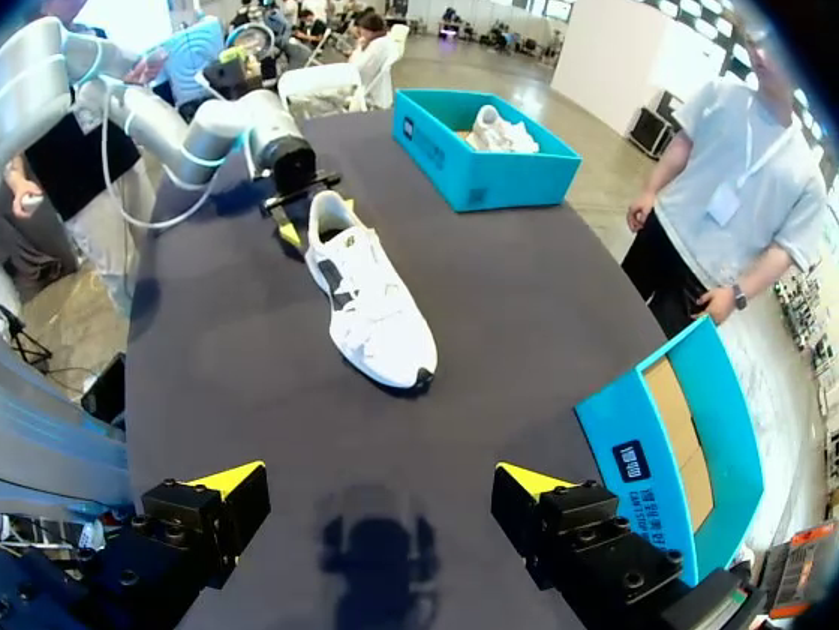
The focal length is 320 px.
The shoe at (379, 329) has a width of 9.6 centimetres.
